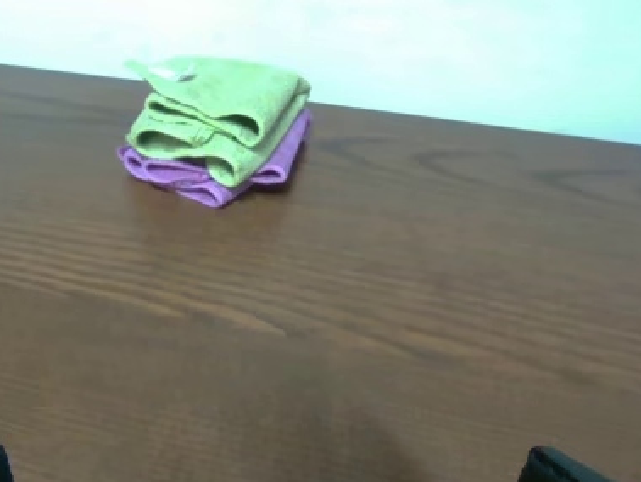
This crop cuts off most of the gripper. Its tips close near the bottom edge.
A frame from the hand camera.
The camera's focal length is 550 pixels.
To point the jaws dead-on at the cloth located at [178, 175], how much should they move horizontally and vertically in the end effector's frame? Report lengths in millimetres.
63 to the left and 44 down
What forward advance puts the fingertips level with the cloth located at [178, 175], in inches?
13.7
